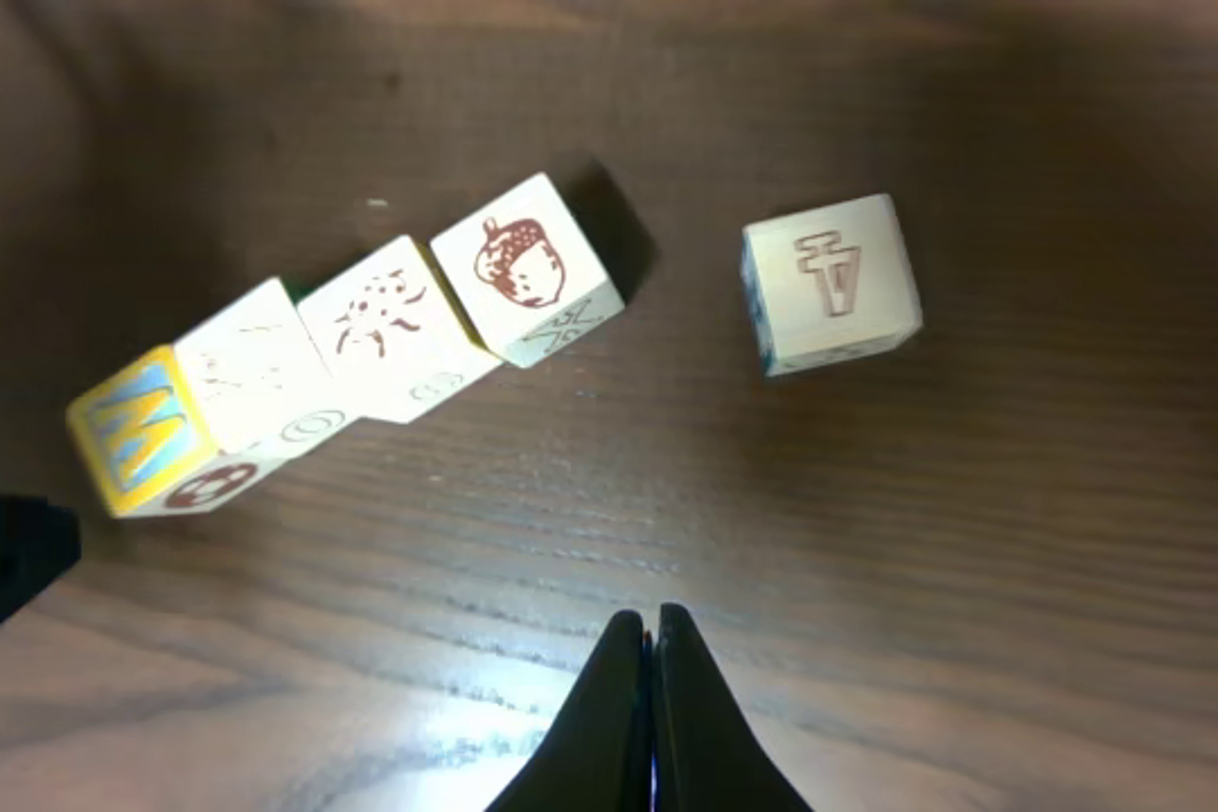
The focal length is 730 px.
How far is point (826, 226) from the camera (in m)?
0.151
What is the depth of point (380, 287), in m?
0.160
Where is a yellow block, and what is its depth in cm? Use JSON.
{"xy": [138, 429], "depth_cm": 16.2}
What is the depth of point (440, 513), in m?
0.186
